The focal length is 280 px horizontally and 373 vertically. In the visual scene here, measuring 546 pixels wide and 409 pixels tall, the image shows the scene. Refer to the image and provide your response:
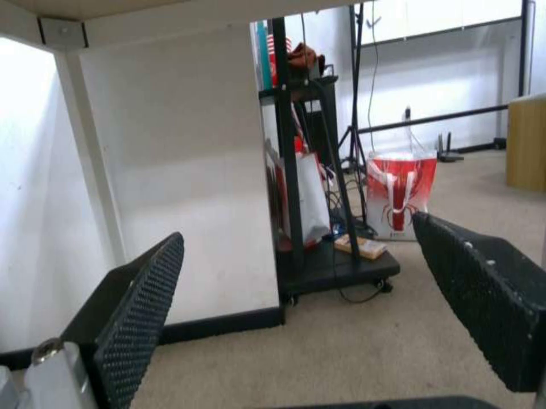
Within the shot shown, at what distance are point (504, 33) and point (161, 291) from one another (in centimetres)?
379.5

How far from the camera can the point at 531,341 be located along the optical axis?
6.6 cm

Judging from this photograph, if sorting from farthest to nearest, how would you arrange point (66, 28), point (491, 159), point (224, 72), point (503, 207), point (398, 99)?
point (398, 99) → point (491, 159) → point (503, 207) → point (224, 72) → point (66, 28)

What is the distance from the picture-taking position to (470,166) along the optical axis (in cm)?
247.1

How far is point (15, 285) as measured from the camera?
0.898 m

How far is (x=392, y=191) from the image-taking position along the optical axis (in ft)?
4.231

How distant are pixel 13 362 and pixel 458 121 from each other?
3636 mm

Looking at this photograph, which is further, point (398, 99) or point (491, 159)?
point (398, 99)

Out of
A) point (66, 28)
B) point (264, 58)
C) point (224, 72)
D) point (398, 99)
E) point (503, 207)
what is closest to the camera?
point (66, 28)

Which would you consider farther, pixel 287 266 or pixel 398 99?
pixel 398 99

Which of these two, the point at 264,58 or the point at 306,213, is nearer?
the point at 264,58

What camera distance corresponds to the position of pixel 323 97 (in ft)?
3.046

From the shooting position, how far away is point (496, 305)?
7.5cm

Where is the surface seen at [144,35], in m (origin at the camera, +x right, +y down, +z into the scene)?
(-0.305, -0.312, 0.642)

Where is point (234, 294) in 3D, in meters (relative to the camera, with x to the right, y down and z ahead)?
(-0.131, 0.205, 0.918)

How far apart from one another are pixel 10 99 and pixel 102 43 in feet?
1.247

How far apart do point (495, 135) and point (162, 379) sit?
3584mm

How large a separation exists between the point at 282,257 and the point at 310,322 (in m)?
0.301

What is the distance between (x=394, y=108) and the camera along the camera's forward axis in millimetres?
2910

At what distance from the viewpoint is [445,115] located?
9.520 ft

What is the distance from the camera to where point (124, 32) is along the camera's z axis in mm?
640

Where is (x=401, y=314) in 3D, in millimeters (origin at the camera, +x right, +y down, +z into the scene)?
(403, 243, 880)

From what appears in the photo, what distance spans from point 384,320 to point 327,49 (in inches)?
92.95
